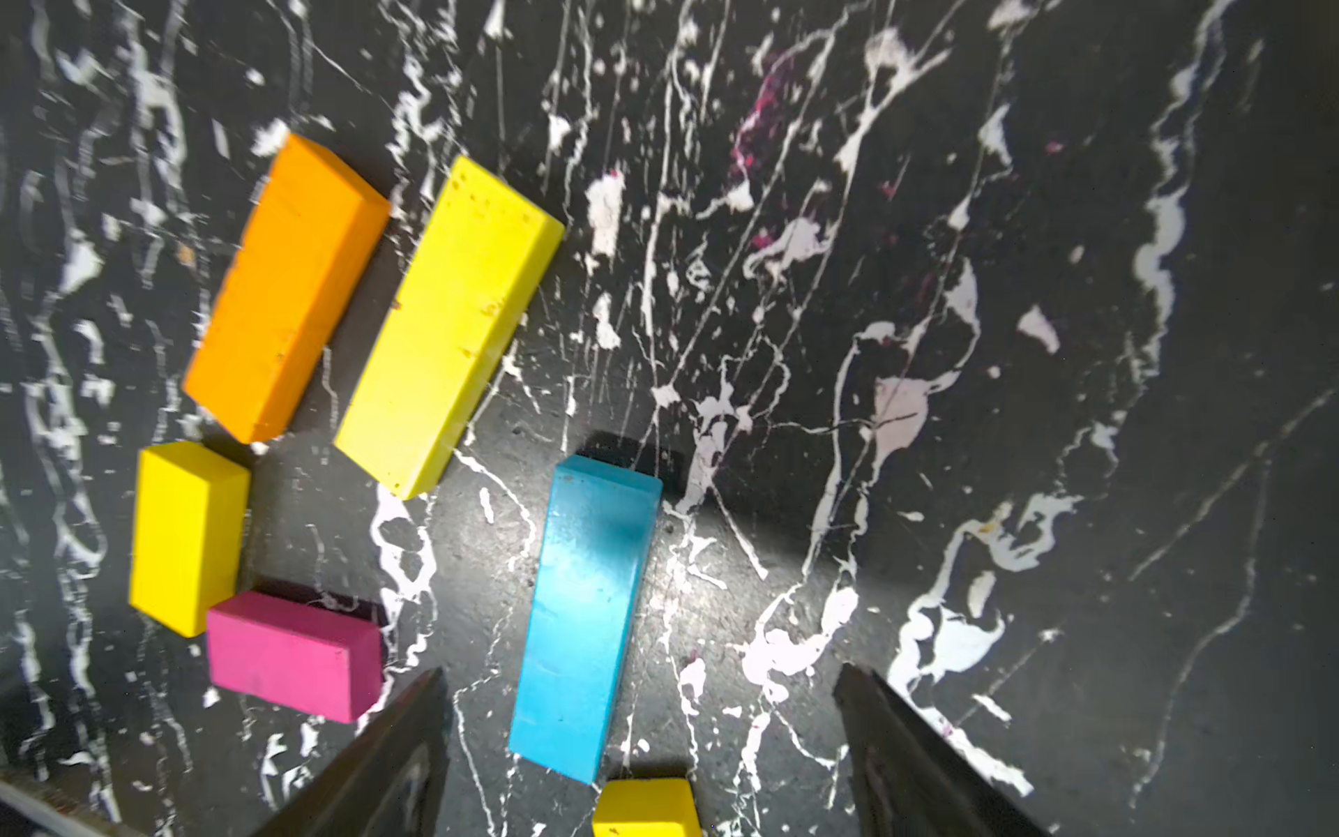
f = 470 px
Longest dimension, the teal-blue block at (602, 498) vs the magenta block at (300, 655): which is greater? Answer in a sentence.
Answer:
In actual size, the bigger of the magenta block at (300, 655) and the teal-blue block at (602, 498) is the teal-blue block.
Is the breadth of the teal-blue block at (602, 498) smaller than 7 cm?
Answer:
Yes.
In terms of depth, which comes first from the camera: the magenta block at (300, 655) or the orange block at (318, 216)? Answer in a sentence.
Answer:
Between the magenta block at (300, 655) and the orange block at (318, 216), the one that comes first in depth is the orange block.
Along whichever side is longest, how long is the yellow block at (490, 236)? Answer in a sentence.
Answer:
Physically, the yellow block at (490, 236) is about 9 cm in length.
